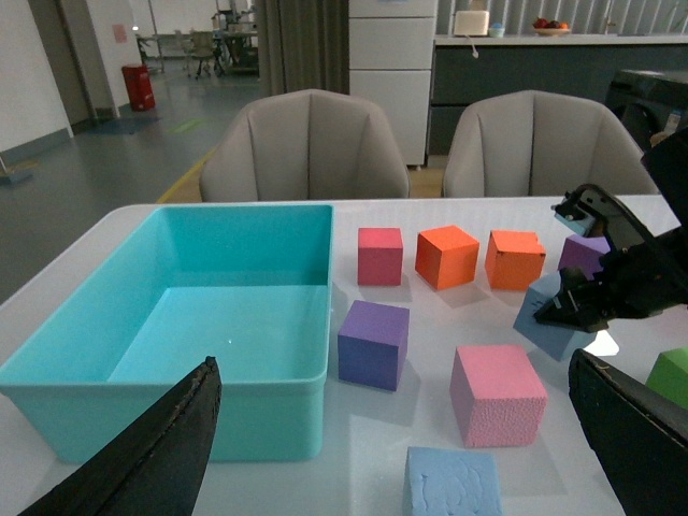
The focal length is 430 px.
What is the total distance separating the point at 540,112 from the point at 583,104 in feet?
0.340

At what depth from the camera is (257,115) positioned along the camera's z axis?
1.027 metres

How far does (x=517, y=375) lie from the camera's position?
35.0 cm

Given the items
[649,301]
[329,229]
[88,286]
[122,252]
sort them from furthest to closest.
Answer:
[329,229], [122,252], [88,286], [649,301]

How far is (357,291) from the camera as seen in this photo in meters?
0.581

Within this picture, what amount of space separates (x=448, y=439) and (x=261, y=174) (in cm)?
81.6

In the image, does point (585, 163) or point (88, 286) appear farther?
point (585, 163)

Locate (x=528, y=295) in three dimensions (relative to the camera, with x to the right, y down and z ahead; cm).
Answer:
(19.0, 3.2, 43.9)

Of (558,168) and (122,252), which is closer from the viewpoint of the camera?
(122,252)

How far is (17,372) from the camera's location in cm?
32.2

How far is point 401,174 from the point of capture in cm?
94.9

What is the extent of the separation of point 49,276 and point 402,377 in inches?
21.10

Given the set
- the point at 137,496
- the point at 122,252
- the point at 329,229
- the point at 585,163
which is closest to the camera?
the point at 137,496

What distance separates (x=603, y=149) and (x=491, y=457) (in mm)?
966

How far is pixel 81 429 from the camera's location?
1.063ft

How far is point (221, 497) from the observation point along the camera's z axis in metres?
0.332

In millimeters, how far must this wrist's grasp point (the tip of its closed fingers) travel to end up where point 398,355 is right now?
306

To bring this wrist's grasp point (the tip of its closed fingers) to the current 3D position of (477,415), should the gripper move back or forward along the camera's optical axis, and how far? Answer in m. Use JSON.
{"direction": "forward", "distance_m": 0.241}

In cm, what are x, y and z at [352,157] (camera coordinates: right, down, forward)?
(2.0, -25.1, 101.2)

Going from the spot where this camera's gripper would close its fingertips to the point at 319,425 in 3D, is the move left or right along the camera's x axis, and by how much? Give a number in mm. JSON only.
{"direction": "left", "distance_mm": 28}

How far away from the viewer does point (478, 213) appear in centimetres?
81.3

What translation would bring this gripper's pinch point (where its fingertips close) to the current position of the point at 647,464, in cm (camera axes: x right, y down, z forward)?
(4.6, 1.5, -2.5)

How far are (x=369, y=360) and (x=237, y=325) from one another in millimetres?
189

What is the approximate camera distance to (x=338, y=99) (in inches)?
40.96

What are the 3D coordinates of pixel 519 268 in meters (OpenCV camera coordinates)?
(0.227, 0.005, 0.551)

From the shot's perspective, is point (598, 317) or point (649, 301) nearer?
point (649, 301)

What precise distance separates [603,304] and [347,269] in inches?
13.62
